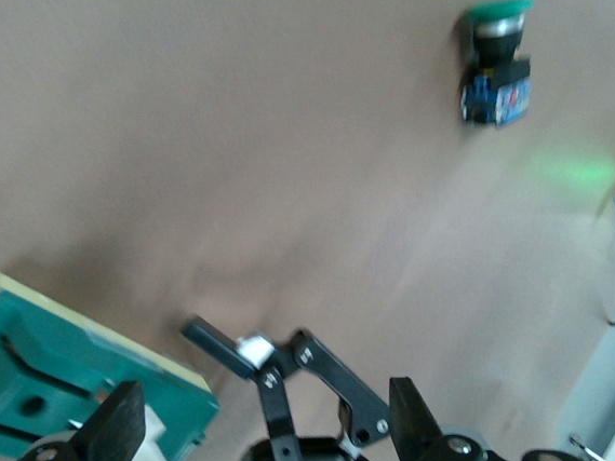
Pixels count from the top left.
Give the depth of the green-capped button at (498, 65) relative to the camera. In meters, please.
0.273 m
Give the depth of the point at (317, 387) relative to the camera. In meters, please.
0.294 m
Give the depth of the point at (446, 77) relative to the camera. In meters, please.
0.285 m
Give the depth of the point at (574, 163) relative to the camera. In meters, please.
0.415 m
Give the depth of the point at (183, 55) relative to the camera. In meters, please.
0.187 m
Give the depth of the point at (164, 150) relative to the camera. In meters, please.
0.193 m
